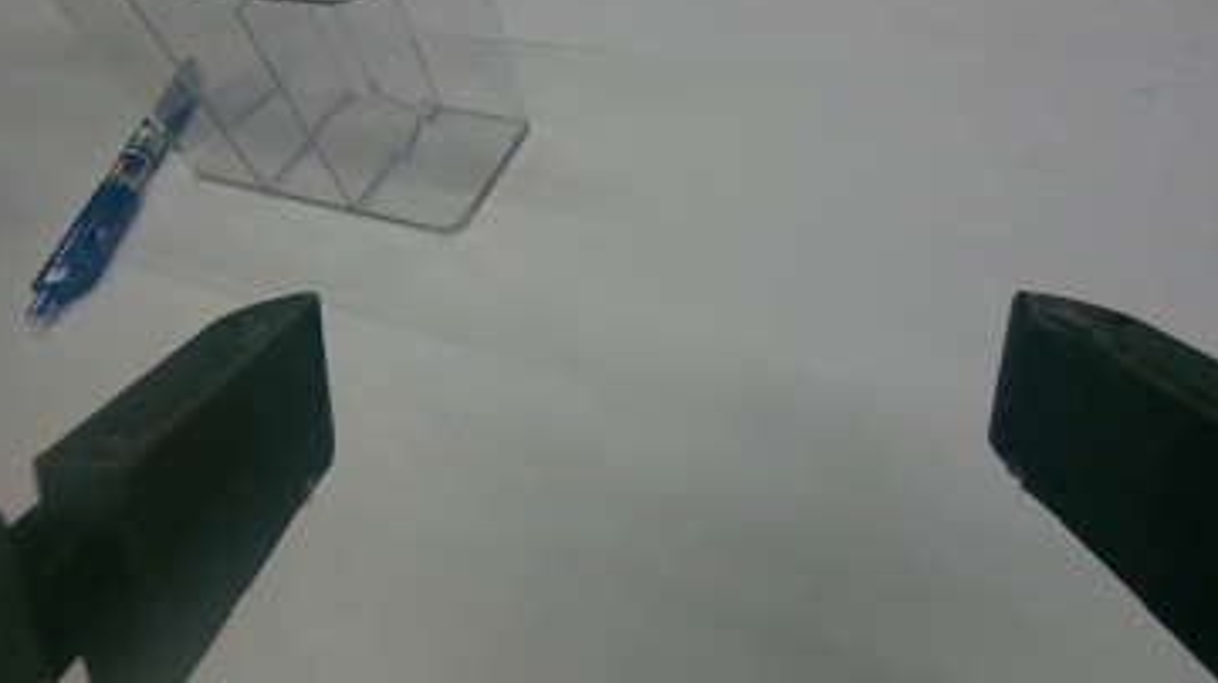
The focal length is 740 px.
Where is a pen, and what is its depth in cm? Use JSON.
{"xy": [76, 265], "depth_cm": 25.7}
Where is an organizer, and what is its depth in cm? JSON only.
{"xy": [346, 49], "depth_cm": 19.1}
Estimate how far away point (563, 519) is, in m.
0.18
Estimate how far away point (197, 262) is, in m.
0.26
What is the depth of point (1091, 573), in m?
0.15
